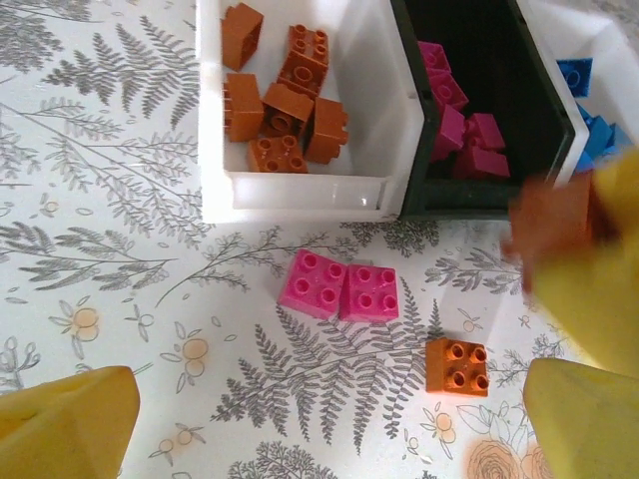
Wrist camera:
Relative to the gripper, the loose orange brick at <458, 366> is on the right.
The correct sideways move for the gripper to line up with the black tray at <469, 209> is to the right.
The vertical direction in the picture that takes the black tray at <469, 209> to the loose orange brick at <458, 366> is down.
